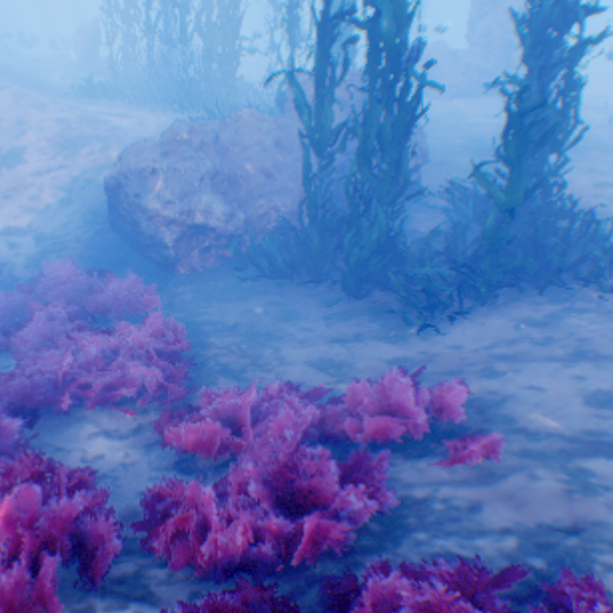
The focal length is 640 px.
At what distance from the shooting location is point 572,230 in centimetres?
1075

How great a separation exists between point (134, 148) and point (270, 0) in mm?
13097

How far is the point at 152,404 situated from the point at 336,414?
7.33 ft

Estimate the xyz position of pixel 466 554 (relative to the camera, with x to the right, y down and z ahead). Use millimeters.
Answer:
(968, 1586, 4348)

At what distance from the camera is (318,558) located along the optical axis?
4.21m

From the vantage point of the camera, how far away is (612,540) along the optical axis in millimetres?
4526

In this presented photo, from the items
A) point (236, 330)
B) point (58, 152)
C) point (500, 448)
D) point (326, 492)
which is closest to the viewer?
point (326, 492)

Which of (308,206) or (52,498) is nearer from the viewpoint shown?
(52,498)

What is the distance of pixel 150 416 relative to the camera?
272 inches

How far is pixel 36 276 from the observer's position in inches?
458

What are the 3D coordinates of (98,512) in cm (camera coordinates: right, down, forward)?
(-132, 130, 384)

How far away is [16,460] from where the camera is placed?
3.90m

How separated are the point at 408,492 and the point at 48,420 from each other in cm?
382

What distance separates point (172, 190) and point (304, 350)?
15.4 feet

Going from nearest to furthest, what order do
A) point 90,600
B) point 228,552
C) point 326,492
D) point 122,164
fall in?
point 90,600, point 228,552, point 326,492, point 122,164

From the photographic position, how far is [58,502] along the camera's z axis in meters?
3.65

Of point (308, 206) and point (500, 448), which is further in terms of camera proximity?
point (308, 206)

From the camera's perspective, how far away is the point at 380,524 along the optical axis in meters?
4.73

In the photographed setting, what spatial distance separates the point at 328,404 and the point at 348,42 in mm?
5683

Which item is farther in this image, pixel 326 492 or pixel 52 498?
pixel 326 492

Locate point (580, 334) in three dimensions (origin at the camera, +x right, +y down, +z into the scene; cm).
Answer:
(304, 33, 813)

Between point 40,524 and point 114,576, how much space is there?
699mm

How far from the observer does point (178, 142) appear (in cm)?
1243
